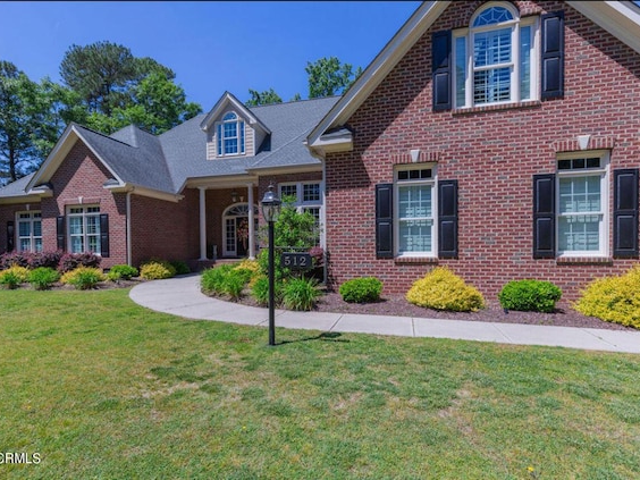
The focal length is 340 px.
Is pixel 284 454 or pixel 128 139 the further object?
pixel 128 139

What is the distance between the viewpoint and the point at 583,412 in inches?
126

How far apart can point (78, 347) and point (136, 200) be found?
9689 mm

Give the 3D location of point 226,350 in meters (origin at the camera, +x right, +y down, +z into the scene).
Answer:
(-1.35, 1.57, 4.76)

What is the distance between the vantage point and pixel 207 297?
28.7ft

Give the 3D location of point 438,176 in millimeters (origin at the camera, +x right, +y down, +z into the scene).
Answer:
(2725, -1475, 8003)

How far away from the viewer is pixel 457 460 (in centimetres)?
251

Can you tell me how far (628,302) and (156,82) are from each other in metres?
31.9

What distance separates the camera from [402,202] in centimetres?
837

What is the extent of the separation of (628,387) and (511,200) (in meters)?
4.72

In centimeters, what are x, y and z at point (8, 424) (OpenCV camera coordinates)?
(-269, 159, 278)

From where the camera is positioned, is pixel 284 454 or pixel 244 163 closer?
pixel 284 454

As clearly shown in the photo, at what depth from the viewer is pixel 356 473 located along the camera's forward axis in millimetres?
2339

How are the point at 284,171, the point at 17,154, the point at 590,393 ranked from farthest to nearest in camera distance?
the point at 17,154 > the point at 284,171 > the point at 590,393

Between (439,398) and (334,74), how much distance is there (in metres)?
35.3

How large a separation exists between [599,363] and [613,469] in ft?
7.80

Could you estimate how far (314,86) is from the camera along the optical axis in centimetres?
3401

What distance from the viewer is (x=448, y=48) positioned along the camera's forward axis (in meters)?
7.80

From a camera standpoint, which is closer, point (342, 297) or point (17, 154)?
point (342, 297)

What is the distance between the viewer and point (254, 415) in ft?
9.95

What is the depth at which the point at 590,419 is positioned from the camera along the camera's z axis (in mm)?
3094

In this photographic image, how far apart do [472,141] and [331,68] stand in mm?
29668

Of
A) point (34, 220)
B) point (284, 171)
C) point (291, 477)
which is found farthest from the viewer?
point (34, 220)
